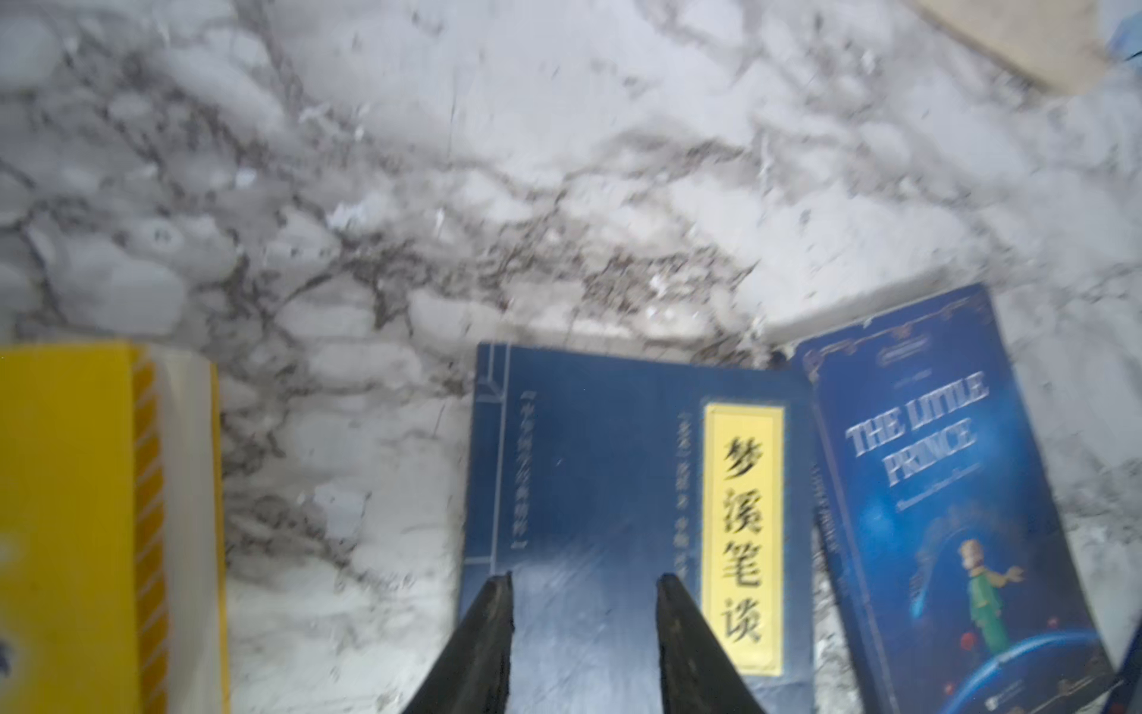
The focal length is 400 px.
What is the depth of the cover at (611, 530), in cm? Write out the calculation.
Actual span ≈ 12.5 cm
Edges: (465, 528), (809, 533)
Span in the image = √((809 - 465)² + (533 - 528)²) = 344 px
Distance = focal length × actual span / span in the image = 400 × 12.5 / 344 = 14.5 cm
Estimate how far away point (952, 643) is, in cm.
19.0
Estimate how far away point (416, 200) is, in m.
0.14
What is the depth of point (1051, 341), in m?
0.27
